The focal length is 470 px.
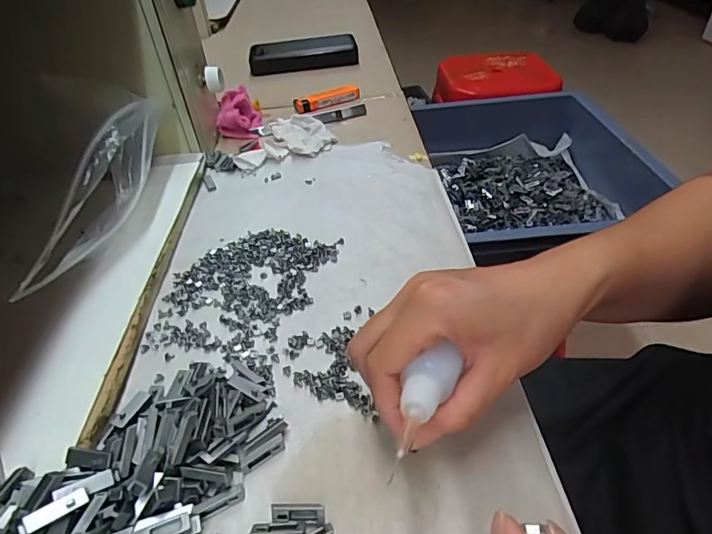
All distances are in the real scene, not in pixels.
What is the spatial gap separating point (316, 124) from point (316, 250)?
0.192 meters

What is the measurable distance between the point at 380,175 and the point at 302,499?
29.4 centimetres

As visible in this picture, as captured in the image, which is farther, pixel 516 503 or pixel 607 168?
pixel 607 168

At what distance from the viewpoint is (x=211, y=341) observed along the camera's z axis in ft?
0.979

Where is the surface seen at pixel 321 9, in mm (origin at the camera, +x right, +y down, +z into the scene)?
(-75, -551, 1011)

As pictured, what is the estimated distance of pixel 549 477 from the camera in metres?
0.222

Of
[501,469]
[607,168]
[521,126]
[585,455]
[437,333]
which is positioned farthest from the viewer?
[521,126]

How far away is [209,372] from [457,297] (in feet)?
0.513

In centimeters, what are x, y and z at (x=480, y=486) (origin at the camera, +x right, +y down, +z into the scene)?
(5.8, 10.3, 22.2)

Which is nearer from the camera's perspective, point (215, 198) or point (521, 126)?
point (215, 198)

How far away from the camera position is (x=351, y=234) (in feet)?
1.222

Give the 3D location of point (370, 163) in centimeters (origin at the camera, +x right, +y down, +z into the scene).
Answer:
(1.4, -10.0, 45.3)

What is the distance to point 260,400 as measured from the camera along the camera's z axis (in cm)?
25.3

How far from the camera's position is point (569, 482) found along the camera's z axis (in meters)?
0.329

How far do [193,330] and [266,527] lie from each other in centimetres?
13.8

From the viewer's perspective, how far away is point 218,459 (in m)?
0.230

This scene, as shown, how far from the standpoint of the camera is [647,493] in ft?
0.923

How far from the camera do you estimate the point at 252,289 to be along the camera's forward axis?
33.1 cm

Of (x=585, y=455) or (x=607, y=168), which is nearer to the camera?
(x=585, y=455)

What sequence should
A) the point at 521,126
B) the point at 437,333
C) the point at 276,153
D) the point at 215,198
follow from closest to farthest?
the point at 437,333 < the point at 215,198 < the point at 276,153 < the point at 521,126

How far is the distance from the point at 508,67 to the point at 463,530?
1308 mm

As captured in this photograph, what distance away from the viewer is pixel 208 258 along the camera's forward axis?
0.359m

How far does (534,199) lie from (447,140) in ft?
0.631
